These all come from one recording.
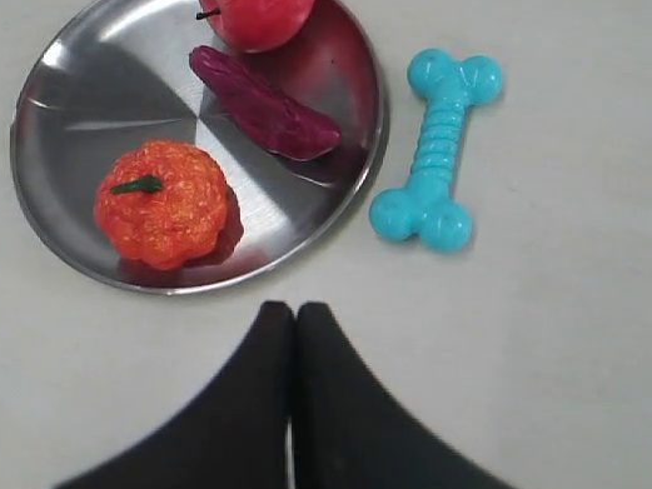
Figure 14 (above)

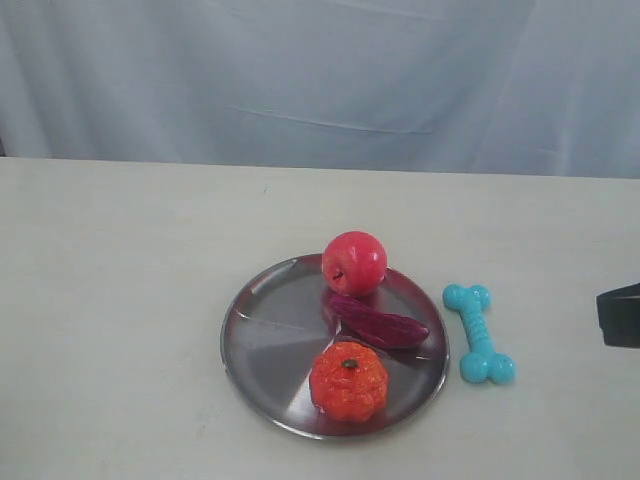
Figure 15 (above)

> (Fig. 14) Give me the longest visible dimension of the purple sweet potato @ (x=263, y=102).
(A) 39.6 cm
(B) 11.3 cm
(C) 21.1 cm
(B)
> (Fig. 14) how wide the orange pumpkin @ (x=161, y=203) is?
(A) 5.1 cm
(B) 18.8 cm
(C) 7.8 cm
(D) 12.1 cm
(C)
